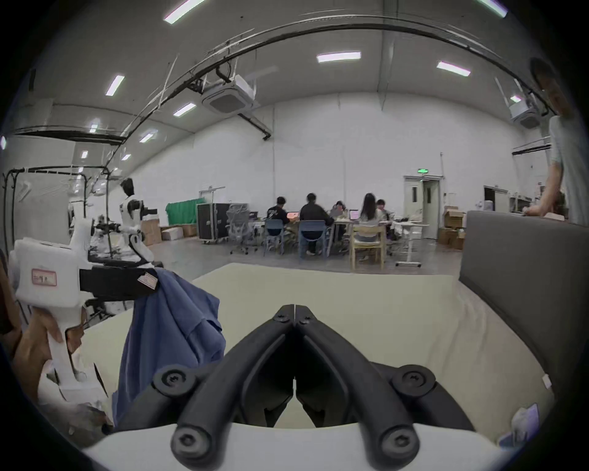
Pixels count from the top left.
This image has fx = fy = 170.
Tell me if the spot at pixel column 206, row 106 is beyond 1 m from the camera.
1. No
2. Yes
2

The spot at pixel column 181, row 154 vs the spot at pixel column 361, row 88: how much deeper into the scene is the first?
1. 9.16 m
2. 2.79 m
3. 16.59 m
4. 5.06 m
2

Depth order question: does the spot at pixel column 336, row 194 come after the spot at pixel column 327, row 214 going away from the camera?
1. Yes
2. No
1

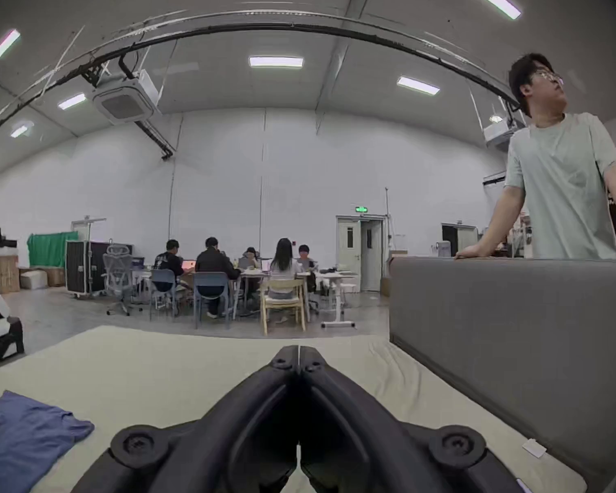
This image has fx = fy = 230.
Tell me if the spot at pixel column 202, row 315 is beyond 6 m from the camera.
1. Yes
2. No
2

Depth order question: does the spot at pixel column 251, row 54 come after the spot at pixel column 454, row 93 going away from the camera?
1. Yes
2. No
2

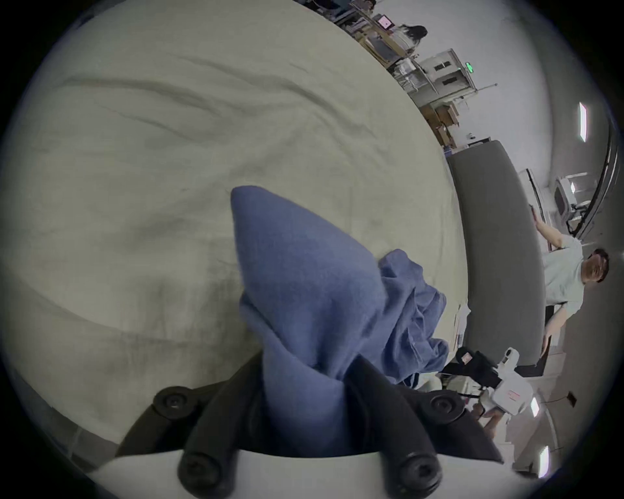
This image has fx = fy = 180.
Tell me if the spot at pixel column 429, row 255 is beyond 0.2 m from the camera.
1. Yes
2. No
1

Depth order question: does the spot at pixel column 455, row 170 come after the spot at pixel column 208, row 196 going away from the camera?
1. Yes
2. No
1

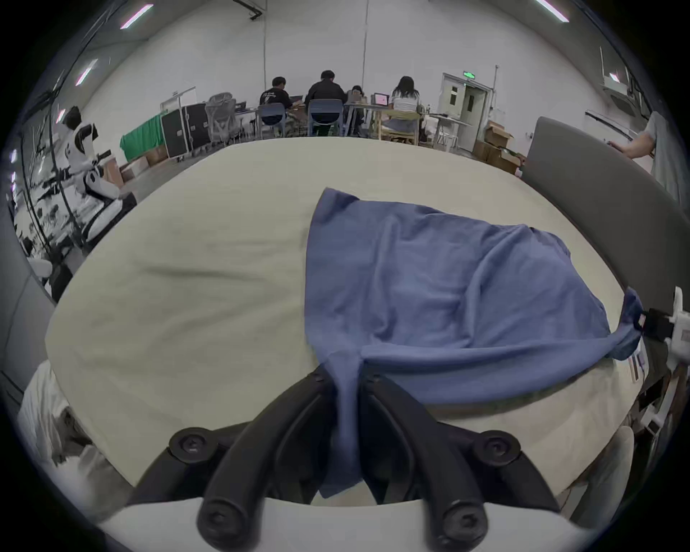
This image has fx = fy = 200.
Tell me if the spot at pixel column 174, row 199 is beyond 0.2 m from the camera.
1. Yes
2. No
1

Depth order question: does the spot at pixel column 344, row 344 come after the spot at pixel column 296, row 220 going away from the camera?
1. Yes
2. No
2

